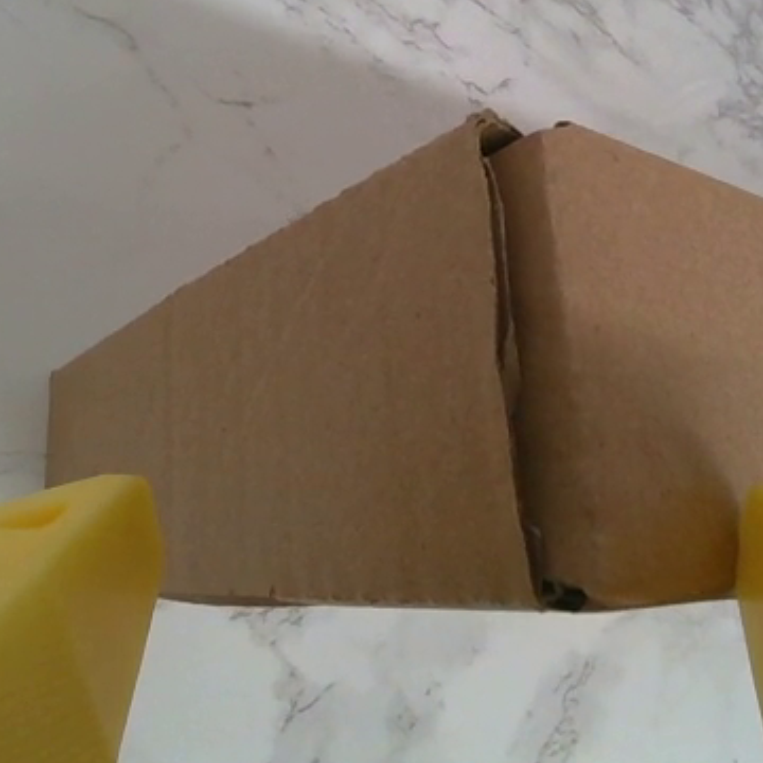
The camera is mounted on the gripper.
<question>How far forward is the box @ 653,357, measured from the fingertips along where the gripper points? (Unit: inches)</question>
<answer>0.4</answer>
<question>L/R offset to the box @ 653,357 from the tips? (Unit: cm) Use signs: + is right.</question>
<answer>2.3</answer>
